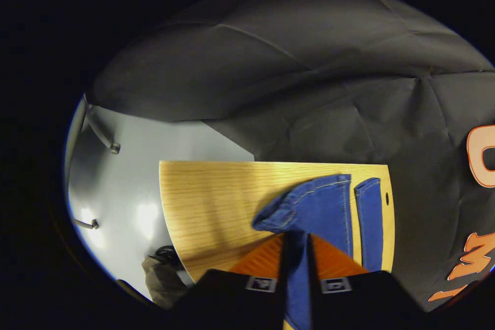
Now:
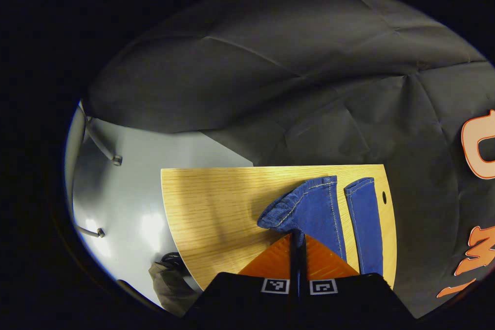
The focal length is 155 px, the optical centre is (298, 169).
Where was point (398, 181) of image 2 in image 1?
[399, 182]
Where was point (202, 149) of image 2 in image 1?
[201, 139]
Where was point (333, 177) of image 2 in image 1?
[348, 176]
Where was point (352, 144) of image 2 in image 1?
[357, 142]
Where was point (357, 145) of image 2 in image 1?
[362, 144]
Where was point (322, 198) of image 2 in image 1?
[335, 197]
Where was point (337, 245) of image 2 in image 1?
[346, 246]
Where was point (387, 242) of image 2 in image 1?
[386, 243]
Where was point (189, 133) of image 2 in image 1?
[190, 123]
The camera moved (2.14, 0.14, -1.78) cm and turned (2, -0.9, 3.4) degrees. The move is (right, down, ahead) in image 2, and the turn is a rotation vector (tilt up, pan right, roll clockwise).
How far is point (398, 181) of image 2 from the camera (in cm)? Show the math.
Same point in image 1: (399, 182)
Lens distortion: too large to triangulate
Depth by eye ≈ 59.0 cm
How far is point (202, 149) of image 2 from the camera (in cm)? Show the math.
Same point in image 1: (201, 139)
Lens distortion: too large to triangulate
Depth by eye ≈ 77.4 cm
